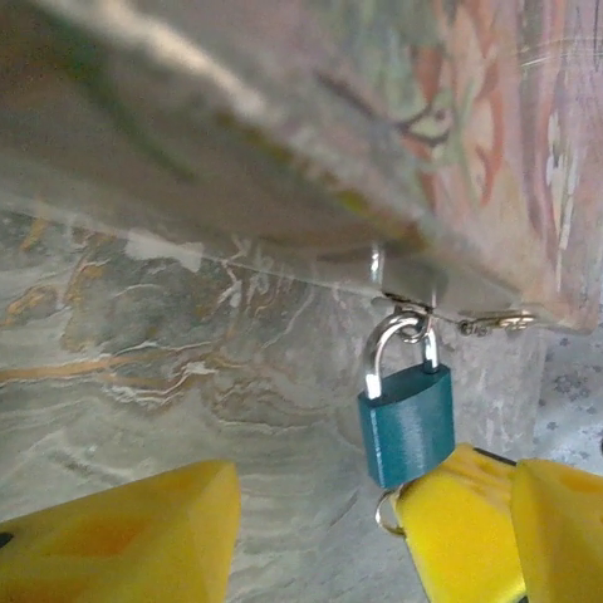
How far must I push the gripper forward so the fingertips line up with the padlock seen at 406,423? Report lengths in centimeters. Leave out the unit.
2
